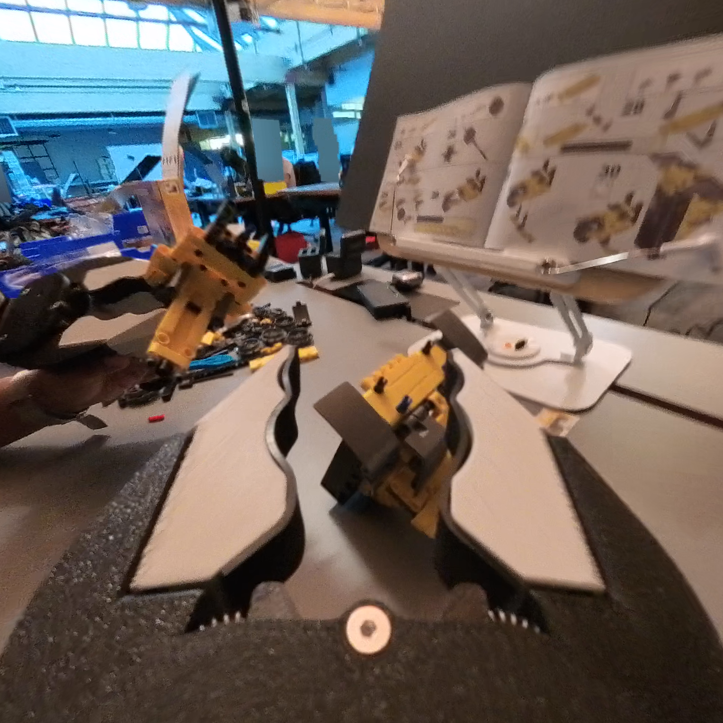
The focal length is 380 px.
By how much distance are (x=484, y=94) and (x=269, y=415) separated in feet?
1.237

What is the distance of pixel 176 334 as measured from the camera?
246 mm

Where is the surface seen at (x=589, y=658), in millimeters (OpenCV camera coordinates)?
(31, 41, 48)

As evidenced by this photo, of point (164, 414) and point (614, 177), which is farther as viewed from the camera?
point (164, 414)

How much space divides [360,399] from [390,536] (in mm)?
126

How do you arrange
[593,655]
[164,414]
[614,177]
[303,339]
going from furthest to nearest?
[303,339] > [164,414] > [614,177] > [593,655]

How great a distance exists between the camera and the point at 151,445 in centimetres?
37.8

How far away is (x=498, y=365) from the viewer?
436 mm

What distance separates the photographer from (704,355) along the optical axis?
413mm

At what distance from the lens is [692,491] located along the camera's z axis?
0.839 ft

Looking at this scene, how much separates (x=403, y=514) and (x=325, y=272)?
0.729 m

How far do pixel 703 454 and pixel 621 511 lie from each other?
311 millimetres

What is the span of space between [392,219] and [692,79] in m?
0.277

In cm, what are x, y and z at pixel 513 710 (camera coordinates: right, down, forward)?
(1.8, 4.1, 4.1)

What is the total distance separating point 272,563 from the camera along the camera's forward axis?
0.067 m

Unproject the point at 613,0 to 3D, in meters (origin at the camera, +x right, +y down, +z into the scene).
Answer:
(0.171, -0.243, 0.267)

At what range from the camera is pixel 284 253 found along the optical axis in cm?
407.7

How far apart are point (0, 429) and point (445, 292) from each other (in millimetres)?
619

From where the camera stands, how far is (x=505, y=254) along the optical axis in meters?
0.316

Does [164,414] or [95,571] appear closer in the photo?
[95,571]

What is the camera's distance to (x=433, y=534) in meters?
0.213

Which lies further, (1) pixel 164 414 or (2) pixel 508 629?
(1) pixel 164 414

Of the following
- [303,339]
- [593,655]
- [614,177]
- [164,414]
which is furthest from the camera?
[303,339]
